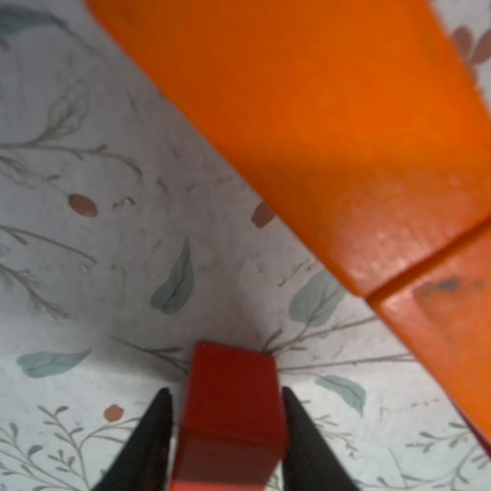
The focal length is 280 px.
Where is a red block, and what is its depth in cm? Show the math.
Location: (232, 428)
Edge pixels: (183, 415), (287, 432)
Apparent size = √((287 − 183)² + (432 − 415)²) = 105 px
Physical size ≈ 2.8 cm
Depth = focal length × physical size ÷ apparent size = 280 × 2.8 ÷ 105 = 7.5 cm
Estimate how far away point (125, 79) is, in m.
0.061
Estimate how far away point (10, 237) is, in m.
0.080
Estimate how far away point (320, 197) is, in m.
0.041
